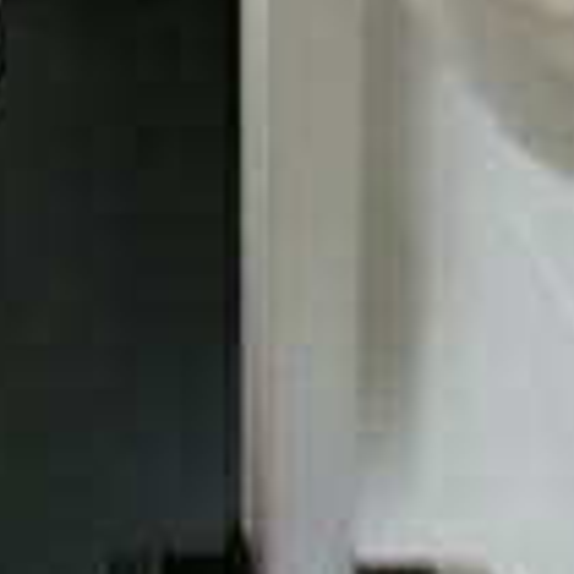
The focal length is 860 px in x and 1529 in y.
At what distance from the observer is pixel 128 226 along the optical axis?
17.3cm

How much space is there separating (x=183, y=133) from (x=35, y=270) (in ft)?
0.115

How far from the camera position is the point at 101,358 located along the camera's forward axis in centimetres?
17.8

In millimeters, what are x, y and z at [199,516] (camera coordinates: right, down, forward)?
(-19, 27, 184)

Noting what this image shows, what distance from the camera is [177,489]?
18.4 centimetres

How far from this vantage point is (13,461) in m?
0.182

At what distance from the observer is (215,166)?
17.0 centimetres

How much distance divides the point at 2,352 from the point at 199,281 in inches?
1.67

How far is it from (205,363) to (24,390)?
0.038 m

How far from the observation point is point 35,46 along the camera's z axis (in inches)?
6.53

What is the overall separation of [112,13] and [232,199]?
3.1 cm

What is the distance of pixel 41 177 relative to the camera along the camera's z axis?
0.171 meters

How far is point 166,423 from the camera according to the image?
18.1cm

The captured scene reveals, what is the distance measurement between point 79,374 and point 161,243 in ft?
0.079

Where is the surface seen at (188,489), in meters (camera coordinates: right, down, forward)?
(-0.021, 0.024, 0.184)

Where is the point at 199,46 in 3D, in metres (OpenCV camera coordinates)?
(-0.017, -0.026, 0.166)

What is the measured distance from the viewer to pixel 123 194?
0.562 ft
